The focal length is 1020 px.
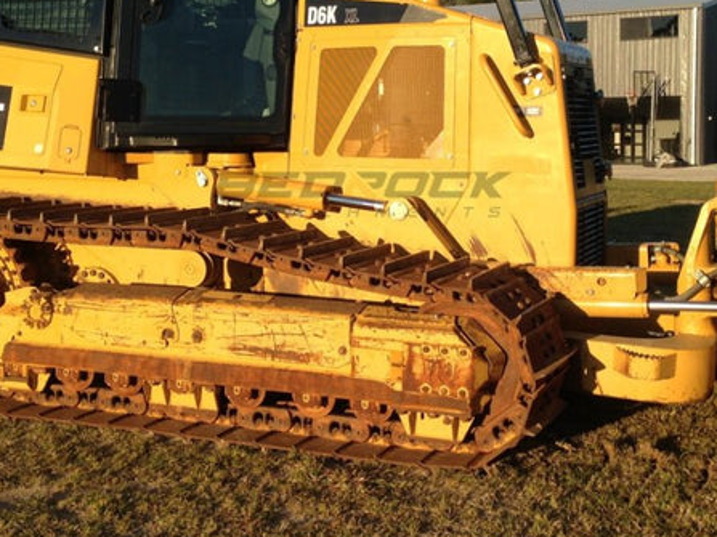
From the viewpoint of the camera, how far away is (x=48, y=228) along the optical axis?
5786 millimetres

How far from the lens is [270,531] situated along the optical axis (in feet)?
15.1

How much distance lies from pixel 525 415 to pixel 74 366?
8.44ft

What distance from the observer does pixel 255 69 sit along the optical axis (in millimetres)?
5853

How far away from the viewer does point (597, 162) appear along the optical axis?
620 cm

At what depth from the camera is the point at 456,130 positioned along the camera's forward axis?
5541 millimetres

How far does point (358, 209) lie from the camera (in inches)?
224

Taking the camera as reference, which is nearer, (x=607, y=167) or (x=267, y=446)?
(x=267, y=446)

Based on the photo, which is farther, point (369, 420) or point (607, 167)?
point (607, 167)

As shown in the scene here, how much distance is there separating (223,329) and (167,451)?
28.2 inches

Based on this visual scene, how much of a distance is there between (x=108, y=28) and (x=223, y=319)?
1.81 meters

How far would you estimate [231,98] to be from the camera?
584cm

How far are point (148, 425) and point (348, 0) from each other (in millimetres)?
2611

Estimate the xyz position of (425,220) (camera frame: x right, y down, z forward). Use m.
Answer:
(0.37, -0.26, 5.59)

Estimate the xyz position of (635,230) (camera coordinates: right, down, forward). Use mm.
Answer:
(3756, -526, 13840)

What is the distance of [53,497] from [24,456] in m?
0.63

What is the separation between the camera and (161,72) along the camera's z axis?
19.1 feet

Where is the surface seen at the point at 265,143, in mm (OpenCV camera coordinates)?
(-542, -729, 5916)

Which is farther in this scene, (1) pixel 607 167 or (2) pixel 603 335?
(1) pixel 607 167

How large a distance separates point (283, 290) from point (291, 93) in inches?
44.9

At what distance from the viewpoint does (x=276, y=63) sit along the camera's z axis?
19.2 feet
